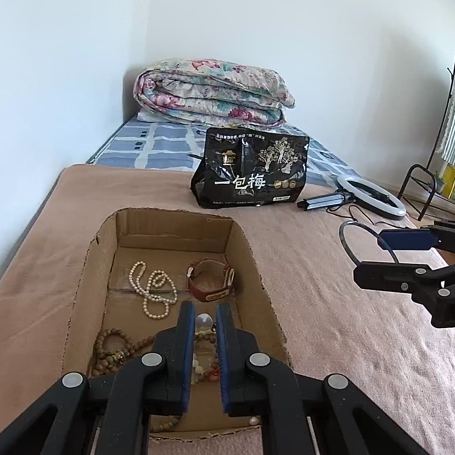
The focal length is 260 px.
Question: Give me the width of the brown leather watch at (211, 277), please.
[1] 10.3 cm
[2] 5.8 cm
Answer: 2

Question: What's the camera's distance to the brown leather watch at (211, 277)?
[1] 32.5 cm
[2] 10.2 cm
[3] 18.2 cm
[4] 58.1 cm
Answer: 1

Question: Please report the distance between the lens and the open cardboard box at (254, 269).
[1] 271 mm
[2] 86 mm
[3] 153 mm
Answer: 1

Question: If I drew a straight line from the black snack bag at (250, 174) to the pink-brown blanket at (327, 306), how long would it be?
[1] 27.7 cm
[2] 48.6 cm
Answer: 1

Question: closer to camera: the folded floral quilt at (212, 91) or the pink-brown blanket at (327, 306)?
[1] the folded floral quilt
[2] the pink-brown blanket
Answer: 2

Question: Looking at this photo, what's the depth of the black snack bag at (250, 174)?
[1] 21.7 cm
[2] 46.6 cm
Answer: 2

